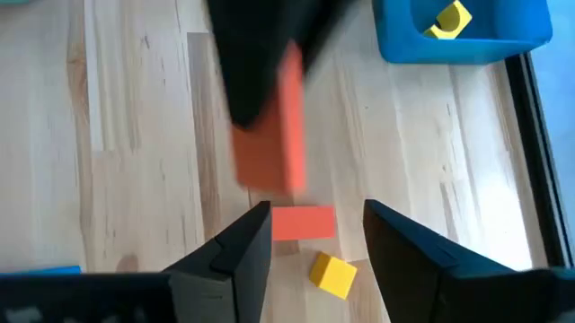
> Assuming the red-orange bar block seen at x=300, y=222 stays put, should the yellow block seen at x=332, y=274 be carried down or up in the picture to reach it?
Up.
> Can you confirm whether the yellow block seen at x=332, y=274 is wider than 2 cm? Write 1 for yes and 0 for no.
1
